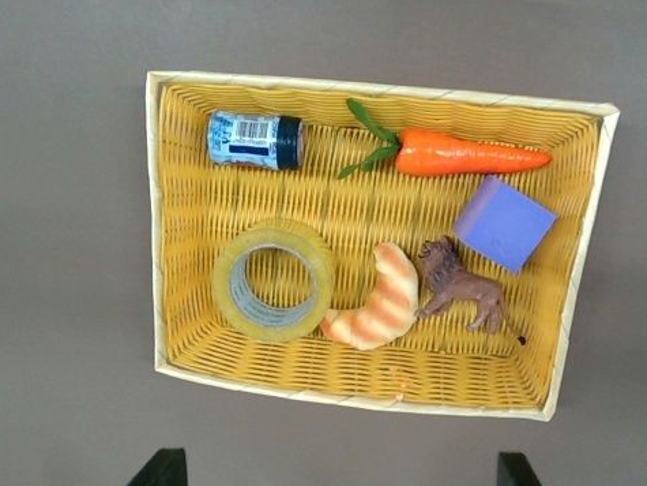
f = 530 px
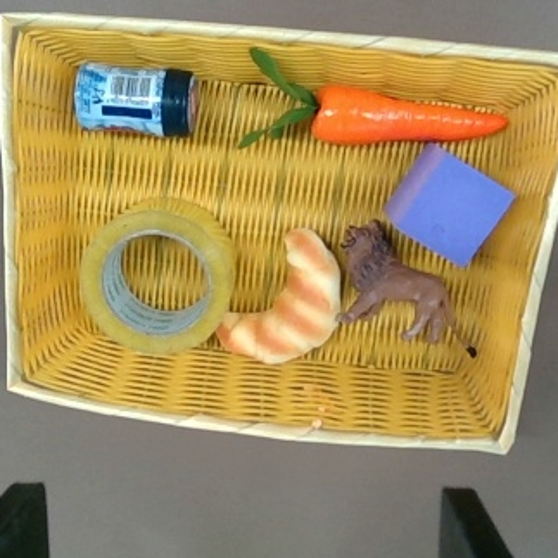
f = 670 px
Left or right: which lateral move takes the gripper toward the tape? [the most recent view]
Left

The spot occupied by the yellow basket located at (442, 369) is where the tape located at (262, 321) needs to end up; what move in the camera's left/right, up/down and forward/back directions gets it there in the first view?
Right: 17.8cm, down: 5.1cm, forward: 2.8cm

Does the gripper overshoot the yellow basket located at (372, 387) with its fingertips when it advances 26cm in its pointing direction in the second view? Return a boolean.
False

